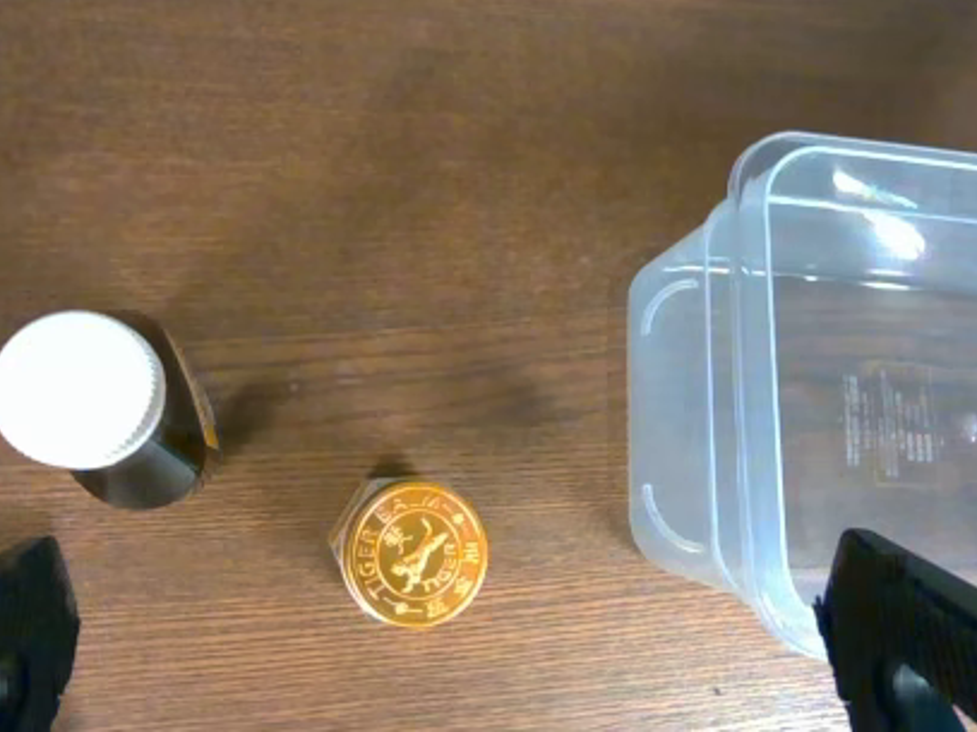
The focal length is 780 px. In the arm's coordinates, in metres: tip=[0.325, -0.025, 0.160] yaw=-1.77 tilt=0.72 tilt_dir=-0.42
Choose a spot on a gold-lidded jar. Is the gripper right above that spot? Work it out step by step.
Gold-lidded jar: at (418, 553)
Going straight down, the gripper lands at: (368, 532)
Error right in the picture ~ 0.014 m
Error up in the picture ~ -0.005 m
Picture right, in the arm's axes = (cos(yaw), sin(yaw)) = (cos(-1.77), sin(-1.77)) = (-0.198, -0.980)
Picture up, in the arm's axes = (-sin(yaw), cos(yaw)) = (0.980, -0.198)
Move = error right * picture right + error up * picture up = 0.014 * (-0.198, -0.980) + (-0.005) * (0.980, -0.198) = (-0.008, -0.013) m
Target = tip + move = (0.325, -0.025) + (-0.008, -0.013) = (0.317, -0.038) m
Length of the move = sqrt((-0.008)**2 + (-0.013)**2) = 0.015 m
Lined up (within 0.02 m)? 0.015 < 0.02, so yes
